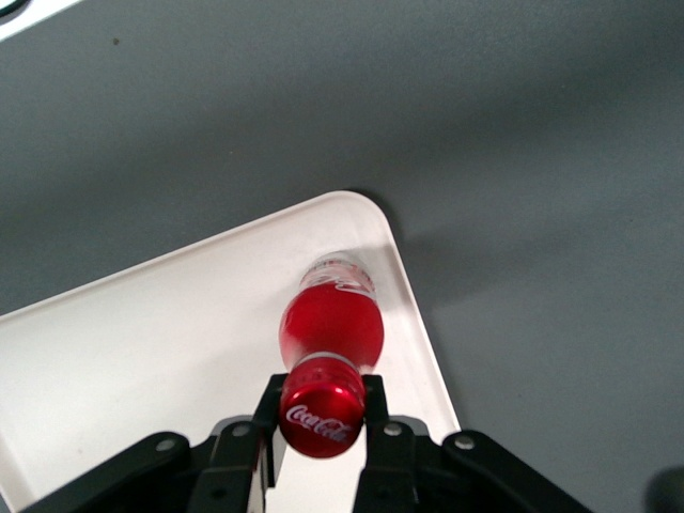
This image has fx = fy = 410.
the bottle depth from viewpoint ... 17 centimetres
